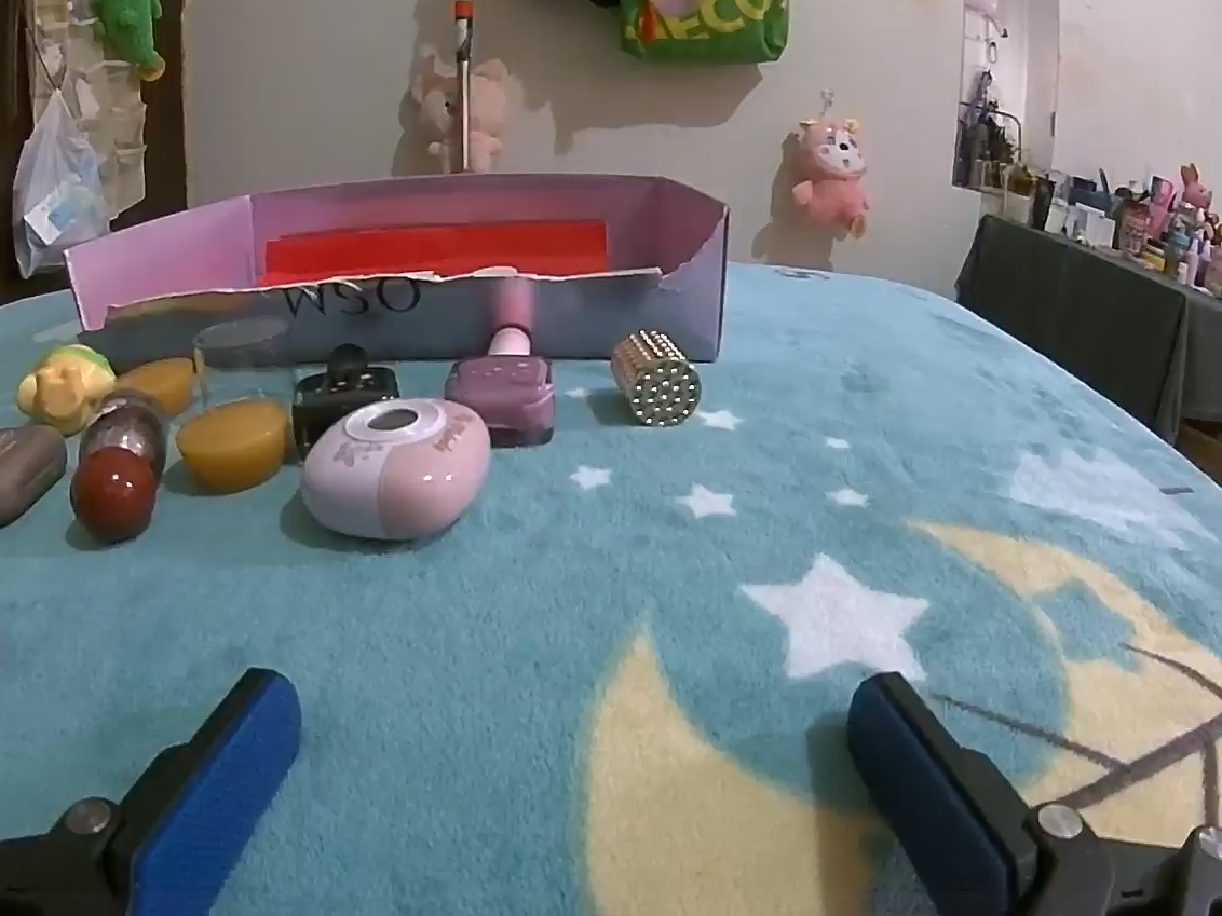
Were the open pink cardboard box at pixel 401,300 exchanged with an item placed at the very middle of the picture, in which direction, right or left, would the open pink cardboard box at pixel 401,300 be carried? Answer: right
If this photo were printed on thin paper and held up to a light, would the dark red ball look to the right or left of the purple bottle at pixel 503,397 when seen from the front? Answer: left
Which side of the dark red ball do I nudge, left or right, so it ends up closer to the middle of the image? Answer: left
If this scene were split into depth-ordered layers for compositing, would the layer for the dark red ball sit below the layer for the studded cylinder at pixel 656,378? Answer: no
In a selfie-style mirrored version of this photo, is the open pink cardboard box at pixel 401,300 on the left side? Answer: no
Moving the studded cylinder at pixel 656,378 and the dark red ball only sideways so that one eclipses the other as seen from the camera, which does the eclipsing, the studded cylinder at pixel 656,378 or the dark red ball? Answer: the dark red ball
